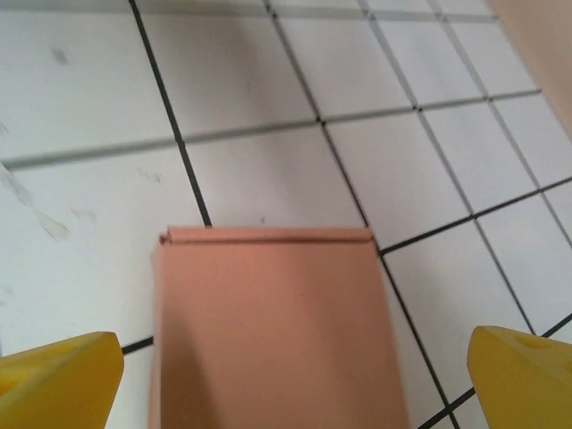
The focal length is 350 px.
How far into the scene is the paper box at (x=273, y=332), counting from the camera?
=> Roughly 145 mm
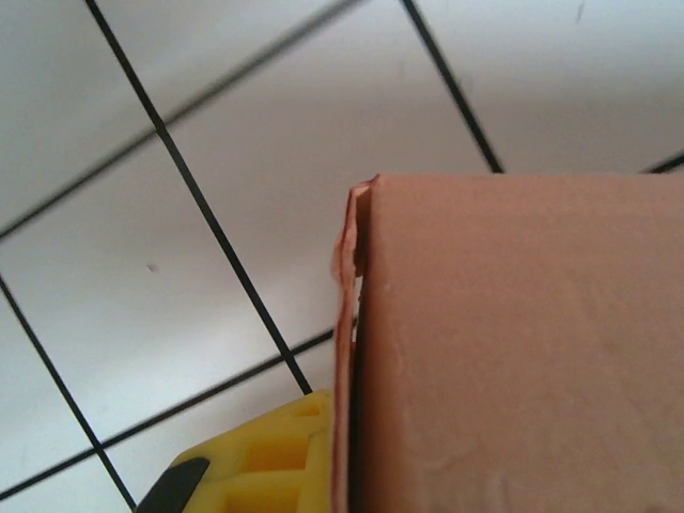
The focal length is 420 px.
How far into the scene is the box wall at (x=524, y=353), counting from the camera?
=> Roughly 58 mm
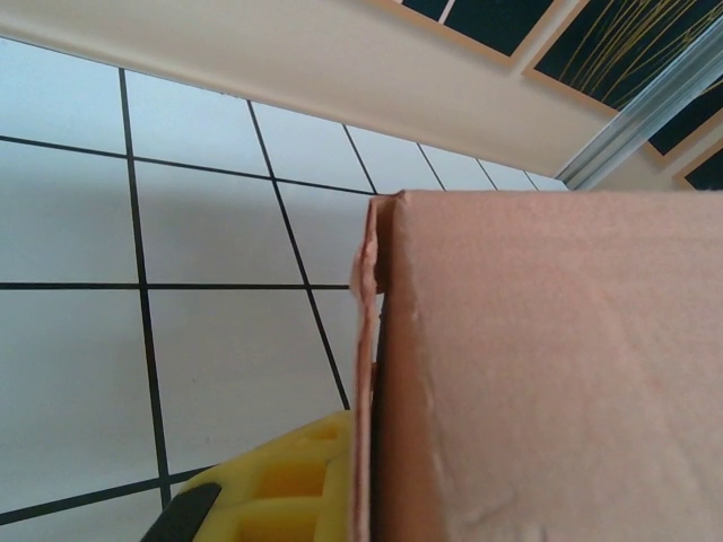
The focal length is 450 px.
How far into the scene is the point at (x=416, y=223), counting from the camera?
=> Roughly 73 mm
